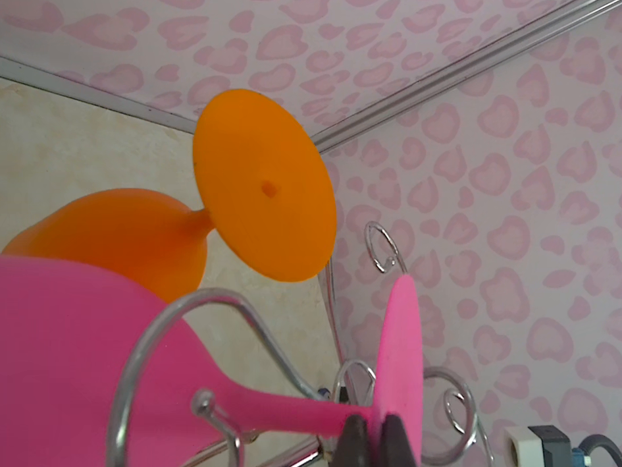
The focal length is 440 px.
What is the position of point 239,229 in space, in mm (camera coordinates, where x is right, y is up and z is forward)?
(-24, 2, 160)

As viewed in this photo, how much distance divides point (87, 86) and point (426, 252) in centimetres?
58.1

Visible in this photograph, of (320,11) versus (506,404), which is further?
(506,404)

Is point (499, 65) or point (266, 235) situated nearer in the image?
point (266, 235)

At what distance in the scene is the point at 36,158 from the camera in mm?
473

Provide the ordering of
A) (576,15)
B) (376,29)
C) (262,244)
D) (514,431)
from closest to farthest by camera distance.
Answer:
1. (262,244)
2. (514,431)
3. (376,29)
4. (576,15)

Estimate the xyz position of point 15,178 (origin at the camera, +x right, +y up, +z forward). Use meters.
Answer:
(-0.270, 0.051, 0.450)

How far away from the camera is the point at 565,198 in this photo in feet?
2.26

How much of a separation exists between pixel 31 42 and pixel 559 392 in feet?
2.76

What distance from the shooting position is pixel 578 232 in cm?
68.0

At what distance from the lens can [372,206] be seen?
0.87m

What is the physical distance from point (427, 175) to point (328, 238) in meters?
0.66

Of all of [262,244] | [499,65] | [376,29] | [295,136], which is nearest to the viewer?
[262,244]

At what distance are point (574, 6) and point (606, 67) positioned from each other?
0.357 feet

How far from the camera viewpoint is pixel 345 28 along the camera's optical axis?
58.7 cm

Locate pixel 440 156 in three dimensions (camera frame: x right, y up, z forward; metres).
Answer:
(0.246, 0.136, 0.797)

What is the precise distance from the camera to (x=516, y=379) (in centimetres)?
73.2

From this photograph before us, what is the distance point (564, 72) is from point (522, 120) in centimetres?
10.1

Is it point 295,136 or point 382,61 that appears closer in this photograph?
point 295,136

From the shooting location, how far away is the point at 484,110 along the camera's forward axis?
0.75 m

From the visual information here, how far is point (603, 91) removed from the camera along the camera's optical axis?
65.5 centimetres

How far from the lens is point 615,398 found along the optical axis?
25.87 inches

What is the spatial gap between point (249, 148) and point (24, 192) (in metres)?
0.37
